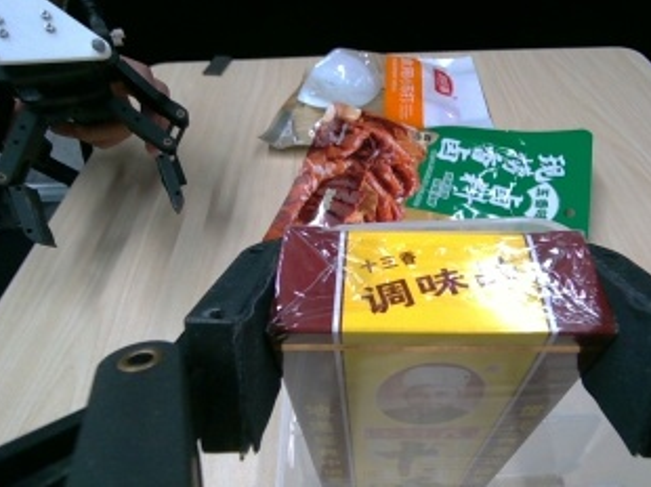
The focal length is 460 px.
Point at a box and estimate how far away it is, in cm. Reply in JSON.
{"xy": [442, 326], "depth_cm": 7.3}
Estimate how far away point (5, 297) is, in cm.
30.7
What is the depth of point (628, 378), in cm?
7.4
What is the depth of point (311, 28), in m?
0.81
